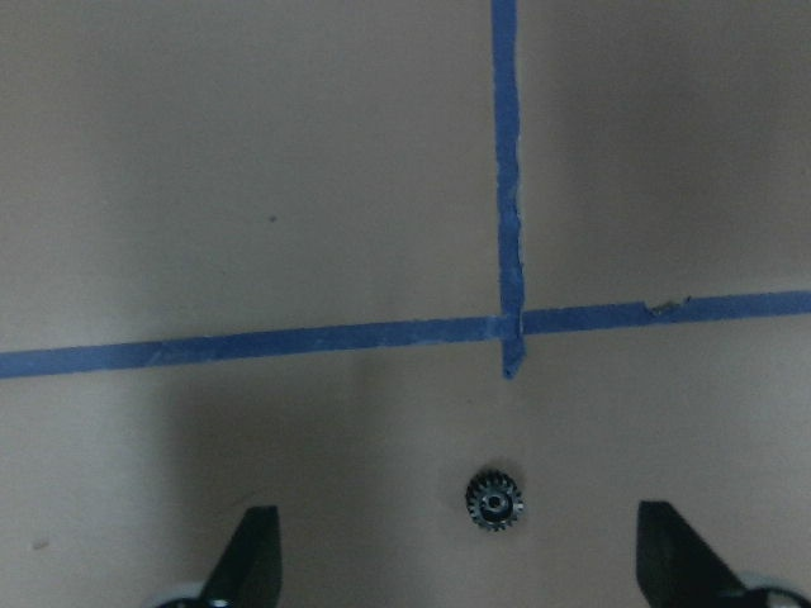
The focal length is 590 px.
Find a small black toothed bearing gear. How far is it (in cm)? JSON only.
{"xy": [494, 499], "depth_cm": 23.8}
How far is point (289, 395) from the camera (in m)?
0.233
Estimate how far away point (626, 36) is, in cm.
23.0
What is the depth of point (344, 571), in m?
0.241
